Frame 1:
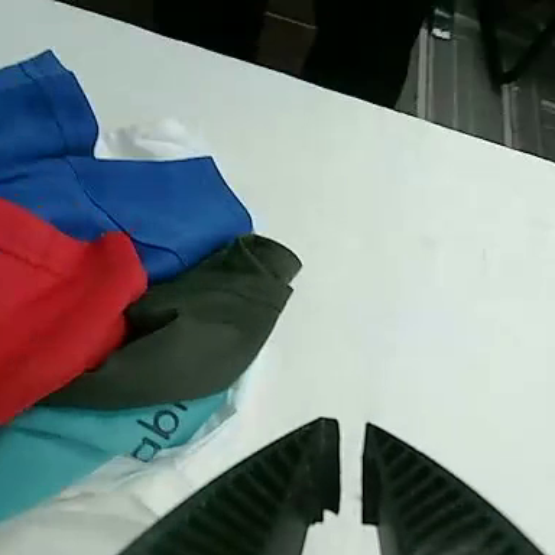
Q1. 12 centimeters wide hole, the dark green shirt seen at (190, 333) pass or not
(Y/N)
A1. Y

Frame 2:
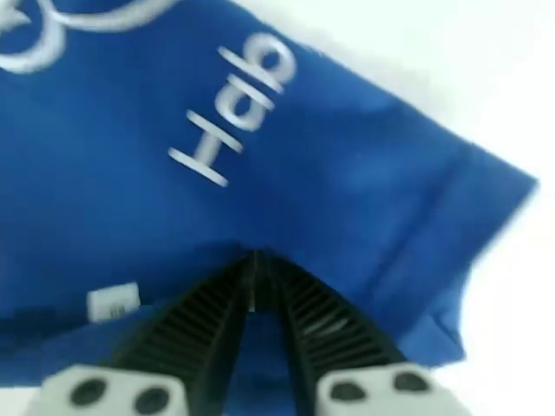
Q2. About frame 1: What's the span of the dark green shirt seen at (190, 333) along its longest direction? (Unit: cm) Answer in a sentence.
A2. Along its longest axis, the dark green shirt seen at (190, 333) measures 11.1 centimeters.

